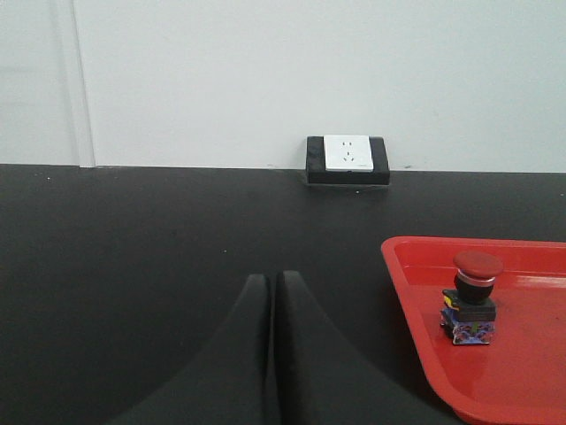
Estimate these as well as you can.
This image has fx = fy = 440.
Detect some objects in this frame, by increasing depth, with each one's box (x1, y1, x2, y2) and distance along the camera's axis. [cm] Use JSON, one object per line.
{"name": "red plastic tray", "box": [382, 236, 566, 425], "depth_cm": 34.9}
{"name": "red emergency stop button", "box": [454, 251, 503, 279], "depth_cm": 36.6}
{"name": "white power outlet", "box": [324, 135, 374, 173], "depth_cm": 81.5}

